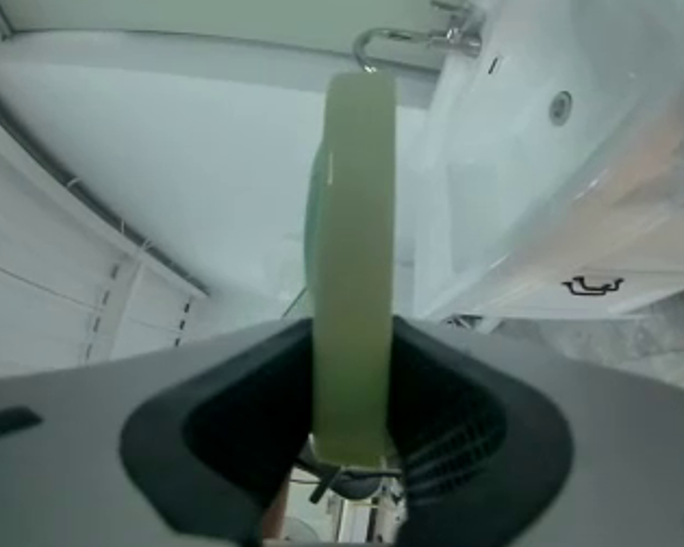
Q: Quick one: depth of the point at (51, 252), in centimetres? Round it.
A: 193 cm
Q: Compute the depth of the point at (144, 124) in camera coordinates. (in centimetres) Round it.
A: 105 cm
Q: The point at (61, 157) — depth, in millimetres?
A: 1481 mm
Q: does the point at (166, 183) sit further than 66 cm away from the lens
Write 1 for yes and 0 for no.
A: 1
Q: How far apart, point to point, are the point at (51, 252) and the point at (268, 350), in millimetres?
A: 2730 mm
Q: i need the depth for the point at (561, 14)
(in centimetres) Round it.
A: 37 cm
